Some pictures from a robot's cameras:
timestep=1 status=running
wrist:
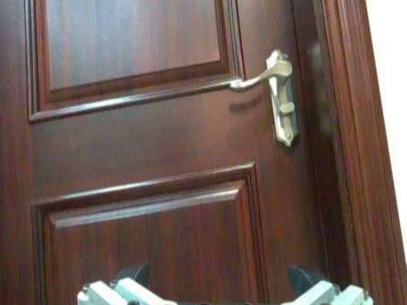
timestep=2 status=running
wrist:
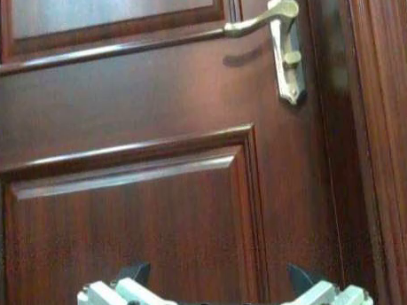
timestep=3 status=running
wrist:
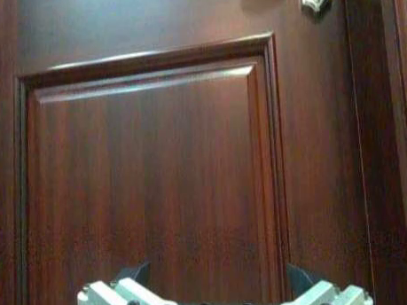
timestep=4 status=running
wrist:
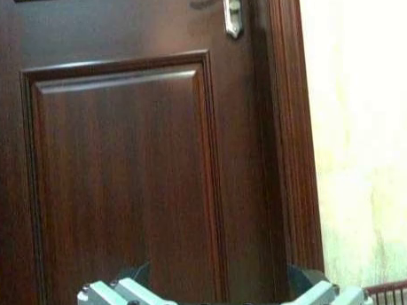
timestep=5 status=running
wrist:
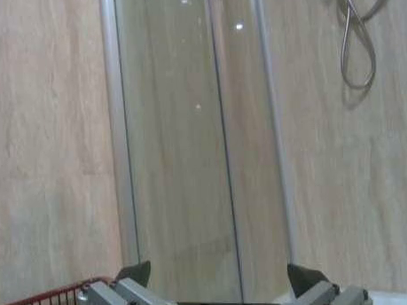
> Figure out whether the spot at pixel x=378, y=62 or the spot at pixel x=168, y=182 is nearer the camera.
The spot at pixel x=168, y=182.
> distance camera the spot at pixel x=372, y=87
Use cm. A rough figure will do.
112 centimetres.
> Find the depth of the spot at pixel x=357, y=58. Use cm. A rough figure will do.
117 centimetres.
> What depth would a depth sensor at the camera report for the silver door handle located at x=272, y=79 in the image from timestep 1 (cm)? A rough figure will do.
57 centimetres.
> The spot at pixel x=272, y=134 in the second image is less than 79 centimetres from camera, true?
Yep.
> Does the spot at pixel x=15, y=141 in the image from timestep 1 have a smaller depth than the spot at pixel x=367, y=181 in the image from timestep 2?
Nope.
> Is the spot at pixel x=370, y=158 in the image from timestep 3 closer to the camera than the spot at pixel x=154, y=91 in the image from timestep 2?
Yep.
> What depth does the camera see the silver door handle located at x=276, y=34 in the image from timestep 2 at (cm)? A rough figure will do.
48 centimetres.
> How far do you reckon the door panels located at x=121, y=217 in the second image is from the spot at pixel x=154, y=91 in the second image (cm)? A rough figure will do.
17 centimetres.
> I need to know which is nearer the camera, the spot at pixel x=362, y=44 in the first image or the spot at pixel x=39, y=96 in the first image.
The spot at pixel x=362, y=44 in the first image.
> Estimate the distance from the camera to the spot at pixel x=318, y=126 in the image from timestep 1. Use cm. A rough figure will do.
52 centimetres.
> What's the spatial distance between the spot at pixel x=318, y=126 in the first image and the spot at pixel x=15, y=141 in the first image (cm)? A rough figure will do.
59 centimetres.
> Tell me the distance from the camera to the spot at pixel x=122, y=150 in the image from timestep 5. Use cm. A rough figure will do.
79 centimetres.
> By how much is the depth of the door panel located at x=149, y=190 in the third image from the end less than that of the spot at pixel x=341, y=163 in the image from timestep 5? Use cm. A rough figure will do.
71 centimetres.
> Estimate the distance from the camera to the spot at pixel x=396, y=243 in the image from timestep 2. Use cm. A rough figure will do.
33 centimetres.
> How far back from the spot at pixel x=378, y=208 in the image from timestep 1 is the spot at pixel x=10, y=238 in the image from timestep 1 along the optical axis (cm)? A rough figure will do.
13 centimetres.
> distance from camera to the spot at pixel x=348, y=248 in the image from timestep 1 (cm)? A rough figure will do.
44 centimetres.
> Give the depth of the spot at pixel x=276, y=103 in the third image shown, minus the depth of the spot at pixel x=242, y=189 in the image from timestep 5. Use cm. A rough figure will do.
-68 centimetres.
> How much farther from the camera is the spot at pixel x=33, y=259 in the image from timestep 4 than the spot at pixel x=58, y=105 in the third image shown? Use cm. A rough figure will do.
15 centimetres.
